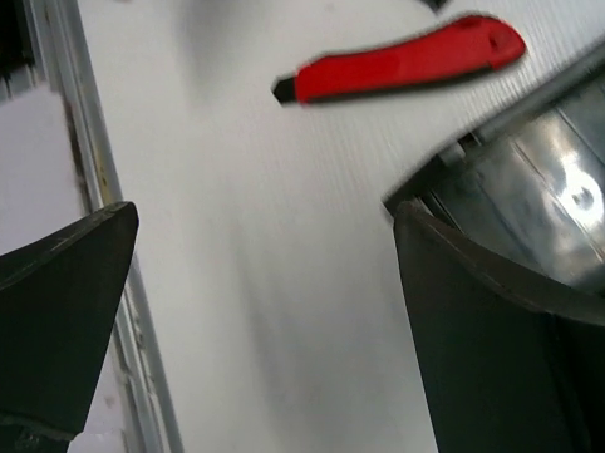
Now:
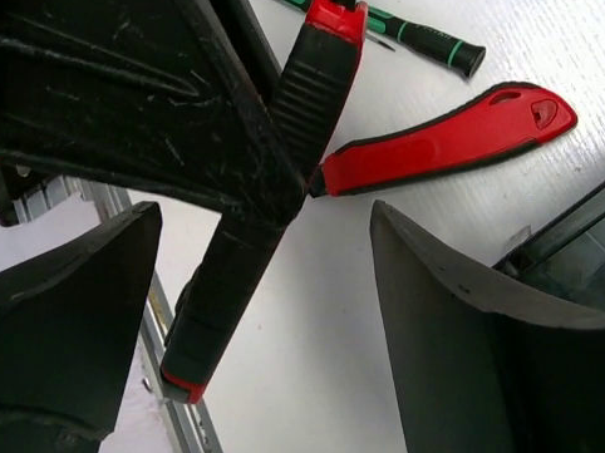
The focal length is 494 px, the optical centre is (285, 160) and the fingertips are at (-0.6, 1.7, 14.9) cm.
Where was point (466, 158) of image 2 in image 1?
[428, 76]
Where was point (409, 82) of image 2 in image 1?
[386, 7]
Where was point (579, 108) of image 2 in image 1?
[528, 43]
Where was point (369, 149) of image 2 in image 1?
[340, 61]
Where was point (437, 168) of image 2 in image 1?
[402, 83]
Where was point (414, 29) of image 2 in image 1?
out of view
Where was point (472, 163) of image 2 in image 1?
[433, 81]
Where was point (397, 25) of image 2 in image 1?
out of view
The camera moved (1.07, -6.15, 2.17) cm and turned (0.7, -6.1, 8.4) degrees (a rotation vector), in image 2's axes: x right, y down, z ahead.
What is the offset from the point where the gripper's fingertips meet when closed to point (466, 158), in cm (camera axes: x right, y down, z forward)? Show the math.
Match in image 1: (428, 76)
Lens distortion: small
With the camera's turn undone = (428, 76) rotated by (-0.7, 6.1, -8.4) degrees = (472, 55)
Shift in y = 55 - 158 = -103 px
Pixels from centre = 55 - 160 = -105 px
Depth = (focal length * move down - pixels from centre * move ahead) / shift = (494 * (-6.15) - (-105) * 2.17) / (-103) = (-3038.1 - (-227.85)) / (-103) = -2810.25 / (-103) = 27.3 cm
Right of the camera = (x - centre x) * depth / focal length = (466 - 285) * 27.3 / 494 = 10.0 cm
Down from the camera = (y - centre y) * depth / focal length = (158 - 160) * 27.3 / 494 = -0.1 cm
Offset = (right, down, depth) - fingertips = (10.0, -0.1, 27.3) - (-0.6, 1.7, 14.9) = (10.6, -1.8, 12.4) cm
Between the fingers? no
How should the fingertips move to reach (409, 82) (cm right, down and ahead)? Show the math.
Match in image 1: (386, 7)
Lens distortion: small
With the camera's turn undone = (386, 7) rotated by (-0.7, 6.1, -8.4) degrees = (418, -8)
Shift in y = -8 - 82 = -90 px
Pixels from centre = -8 - 160 = -168 px
Depth = (focal length * move down - pixels from centre * move ahead) / shift = (494 * (-6.15) - (-168) * 2.17) / (-90) = (-3038.1 - (-364.56)) / (-90) = -2673.54 / (-90) = 29.7 cm
Right of the camera = (x - centre x) * depth / focal length = (409 - 285) * 29.7 / 494 = 7.5 cm
Down from the camera = (y - centre y) * depth / focal length = (82 - 160) * 29.7 / 494 = -4.7 cm
Offset = (right, down, depth) - fingertips = (7.5, -4.7, 29.7) - (-0.6, 1.7, 14.9) = (8.1, -6.4, 14.8) cm
Between the fingers? no
